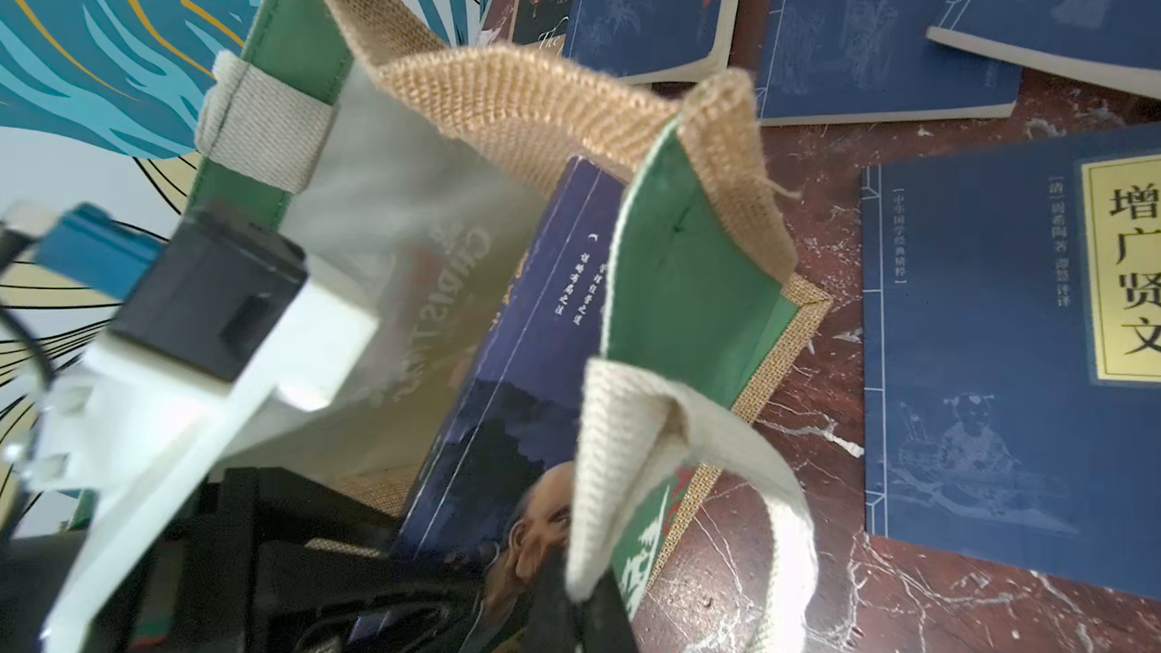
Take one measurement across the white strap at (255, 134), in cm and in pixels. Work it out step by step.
Real span ≈ 3.6 cm
Opposite edges: (238, 171), (280, 80)
Span in the image = √((280 − 238)² + (171 − 80)²) = 100 px
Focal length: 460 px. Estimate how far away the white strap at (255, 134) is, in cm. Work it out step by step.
Depth = focal length × real span / span in the image = 460 × 3.6 / 100 = 16.6 cm
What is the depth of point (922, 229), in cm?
24.1
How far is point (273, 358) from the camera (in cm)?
10.4
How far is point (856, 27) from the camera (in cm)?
27.1
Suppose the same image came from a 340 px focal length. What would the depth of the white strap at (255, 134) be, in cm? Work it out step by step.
Depth = focal length × real span / span in the image = 340 × 3.6 / 100 = 12.2 cm
